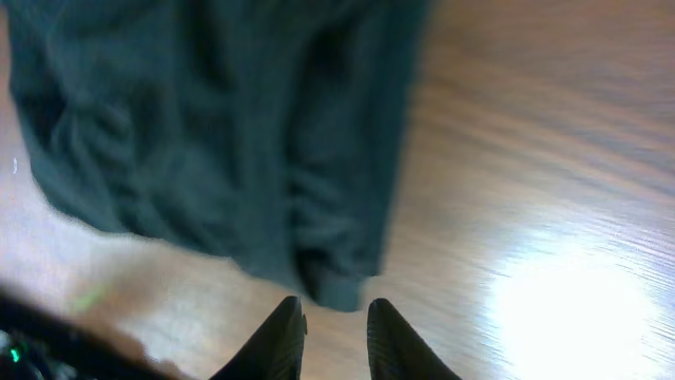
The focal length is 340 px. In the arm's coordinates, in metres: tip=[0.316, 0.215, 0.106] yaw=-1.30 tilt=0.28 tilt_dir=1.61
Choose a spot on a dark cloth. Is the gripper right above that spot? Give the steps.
Dark cloth: at (209, 109)
Going straight down, the gripper lands at: (389, 181)
Offset right in the image ≈ -0.112 m
Offset up in the image ≈ 0.037 m
Image right, in the arm's axes = (cos(yaw), sin(yaw)) = (cos(-1.30), sin(-1.30)) = (0.267, -0.964)
Image up, in the arm's axes = (-sin(yaw), cos(yaw)) = (0.964, 0.267)
Move = offset right · image right + offset up · image up = -0.112 · (0.267, -0.964) + 0.037 · (0.964, 0.267) = (0.006, 0.118) m
Target = tip + move = (0.316, 0.215) + (0.006, 0.118) = (0.322, 0.333) m
Length of the move = √(0.006² + 0.118²) = 0.118 m
Lined up (within 0.02 m)? 0.118 ≥ 0.02, so no
